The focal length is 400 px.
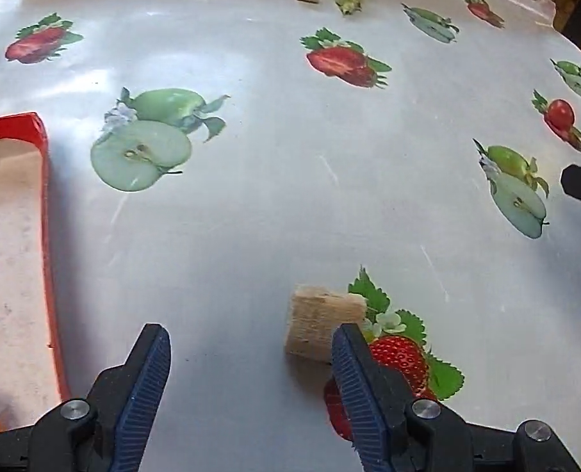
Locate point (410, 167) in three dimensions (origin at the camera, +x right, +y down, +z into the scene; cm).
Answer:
(8.1, -4.5, 25.3)

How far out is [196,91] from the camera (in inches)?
10.03

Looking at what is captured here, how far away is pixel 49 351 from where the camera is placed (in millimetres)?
146

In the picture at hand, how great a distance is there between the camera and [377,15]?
15.16 inches

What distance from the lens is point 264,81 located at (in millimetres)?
273

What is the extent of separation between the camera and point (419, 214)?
23.3cm

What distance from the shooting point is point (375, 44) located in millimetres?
341

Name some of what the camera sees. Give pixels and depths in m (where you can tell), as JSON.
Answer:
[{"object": "beige chunk", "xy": [321, 324], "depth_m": 0.157}, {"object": "red-rimmed tray", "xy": [39, 221]}, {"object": "small red tomato", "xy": [560, 114], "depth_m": 0.335}]

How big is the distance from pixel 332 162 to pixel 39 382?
20.1cm

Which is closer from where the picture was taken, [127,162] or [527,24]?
[127,162]

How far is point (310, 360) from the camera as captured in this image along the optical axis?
0.566ft

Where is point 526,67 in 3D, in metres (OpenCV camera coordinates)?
(0.319, -0.218, 0.420)

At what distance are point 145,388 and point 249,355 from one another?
3.31 inches

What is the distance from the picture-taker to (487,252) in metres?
0.23

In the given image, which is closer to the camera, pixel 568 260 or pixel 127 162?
pixel 127 162

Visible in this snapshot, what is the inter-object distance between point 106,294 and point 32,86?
0.19m

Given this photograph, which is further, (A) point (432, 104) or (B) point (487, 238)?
(A) point (432, 104)

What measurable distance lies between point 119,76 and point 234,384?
226 millimetres
